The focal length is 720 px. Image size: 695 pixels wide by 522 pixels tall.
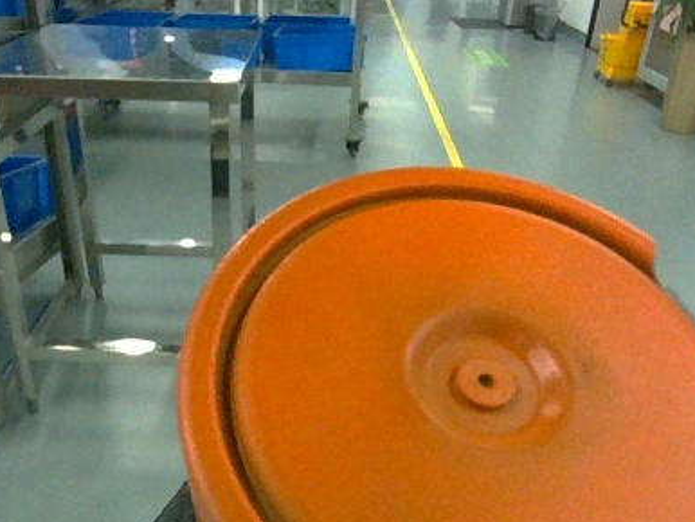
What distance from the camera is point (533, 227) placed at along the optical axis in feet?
0.227

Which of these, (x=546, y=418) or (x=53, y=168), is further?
(x=53, y=168)

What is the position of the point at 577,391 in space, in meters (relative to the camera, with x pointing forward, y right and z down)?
(0.065, 0.020, 0.012)

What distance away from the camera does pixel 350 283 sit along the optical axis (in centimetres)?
6.6

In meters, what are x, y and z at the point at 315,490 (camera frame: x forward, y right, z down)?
(0.061, -0.003, 0.020)

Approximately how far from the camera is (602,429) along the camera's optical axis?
2.55 inches

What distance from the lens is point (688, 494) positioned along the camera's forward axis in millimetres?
64

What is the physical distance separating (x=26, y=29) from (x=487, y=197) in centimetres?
197.2

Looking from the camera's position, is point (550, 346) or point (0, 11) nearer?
point (550, 346)

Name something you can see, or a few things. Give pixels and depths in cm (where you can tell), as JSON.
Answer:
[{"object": "orange cap", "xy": [478, 459], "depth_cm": 6.3}, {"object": "steel counter", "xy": [108, 63]}]

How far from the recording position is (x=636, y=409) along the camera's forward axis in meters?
0.065

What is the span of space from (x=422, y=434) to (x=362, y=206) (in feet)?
0.072

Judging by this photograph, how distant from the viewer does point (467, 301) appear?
6.6 centimetres

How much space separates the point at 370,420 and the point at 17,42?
5.808 ft

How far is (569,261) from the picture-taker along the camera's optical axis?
6.8 centimetres

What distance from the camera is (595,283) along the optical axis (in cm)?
6.8

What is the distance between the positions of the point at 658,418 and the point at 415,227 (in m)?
0.028
